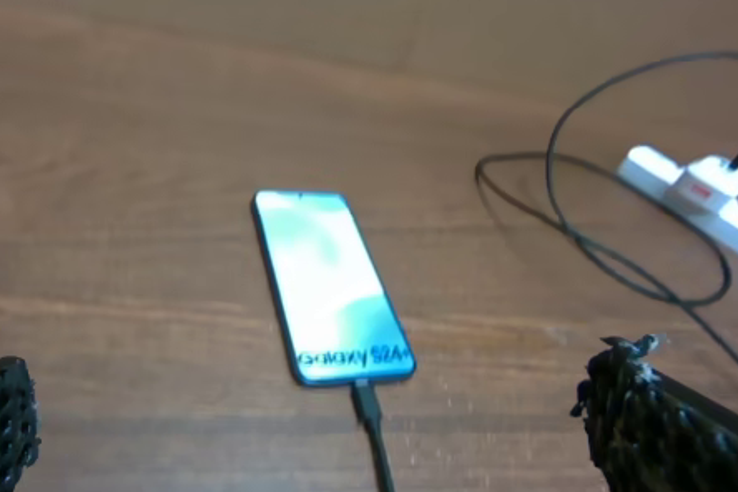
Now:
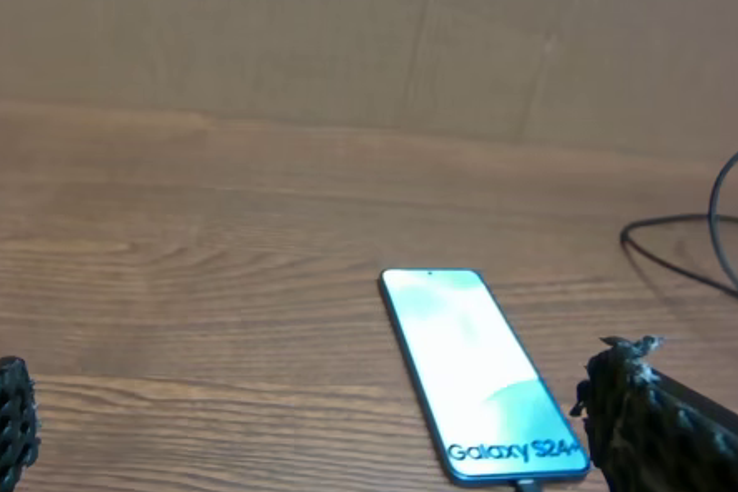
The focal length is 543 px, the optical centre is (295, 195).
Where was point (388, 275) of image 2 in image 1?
[260, 197]
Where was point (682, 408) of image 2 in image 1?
on the gripper
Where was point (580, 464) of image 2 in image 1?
[408, 366]
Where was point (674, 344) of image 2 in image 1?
[500, 267]
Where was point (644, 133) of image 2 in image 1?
[509, 75]
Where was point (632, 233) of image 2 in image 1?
[485, 167]
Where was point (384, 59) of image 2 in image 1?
out of view
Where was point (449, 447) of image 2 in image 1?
[299, 354]
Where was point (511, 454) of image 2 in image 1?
[352, 359]
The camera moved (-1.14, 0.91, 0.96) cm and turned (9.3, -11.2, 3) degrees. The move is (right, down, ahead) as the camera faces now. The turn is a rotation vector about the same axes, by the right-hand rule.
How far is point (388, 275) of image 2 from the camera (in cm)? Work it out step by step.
Same point in image 1: (260, 197)
Lens distortion: small
Corrected for the turn = (260, 197) rotated by (-9.3, 11.2, -3) degrees = (370, 286)
Parallax in x = 370 − 388 = -18 px
Pixels from centre = 370 − 295 = 75 px
Depth = (focal length × move right − pixels from centre × move ahead) / parallax = (543 × (-1.14) − 75 × 0.96) / (-18) = (-619.02 − 72) / (-18) = -691.02 / (-18) = 38.4 cm
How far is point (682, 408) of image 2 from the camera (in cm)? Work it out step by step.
Same point in image 1: it moves with the camera, so can't triangulate
Depth ≈ 7.6 cm
